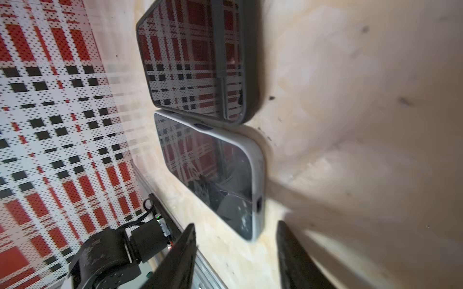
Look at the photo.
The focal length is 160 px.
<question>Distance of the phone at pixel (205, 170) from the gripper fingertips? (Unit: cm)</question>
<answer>Something like 5.1 cm.</answer>
